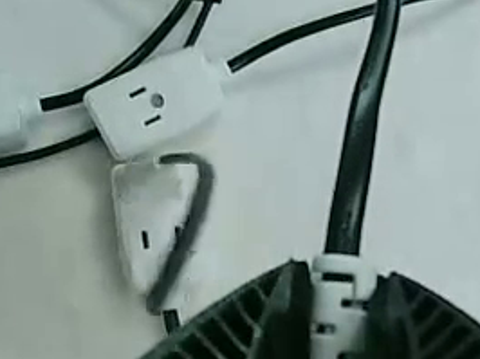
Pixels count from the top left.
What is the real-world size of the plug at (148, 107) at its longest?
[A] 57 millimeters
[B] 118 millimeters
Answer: [A]
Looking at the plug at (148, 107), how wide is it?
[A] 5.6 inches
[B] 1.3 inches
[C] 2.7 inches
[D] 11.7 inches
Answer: [B]
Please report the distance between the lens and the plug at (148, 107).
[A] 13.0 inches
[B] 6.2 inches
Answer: [A]
